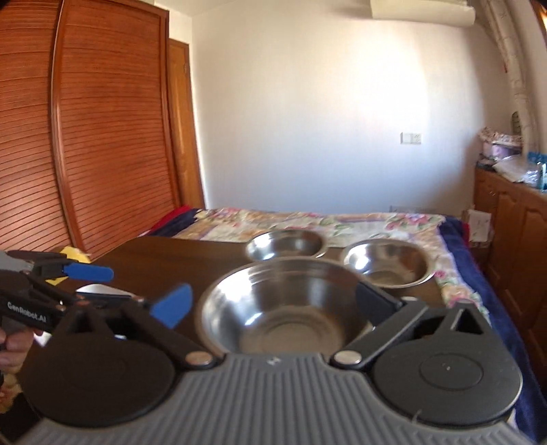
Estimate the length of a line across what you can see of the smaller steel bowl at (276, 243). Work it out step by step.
Physical size: about 12.4 cm
Edge pixels: (246, 247), (326, 241)
Size in pixels = sqrt((326 - 246)^2 + (247 - 241)^2) = 80 px
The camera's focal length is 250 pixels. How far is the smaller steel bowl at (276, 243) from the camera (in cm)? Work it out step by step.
Distance from the camera = focal length * physical size / size in pixels = 250 * 12.4 / 80 = 38.8 cm
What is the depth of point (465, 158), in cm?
152.1
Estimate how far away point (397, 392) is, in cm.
4.5
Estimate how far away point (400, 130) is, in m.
1.663
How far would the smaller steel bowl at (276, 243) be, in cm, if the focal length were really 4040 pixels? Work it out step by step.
Distance from the camera = focal length * physical size / size in pixels = 4040 * 12.4 / 80 = 626.2 cm
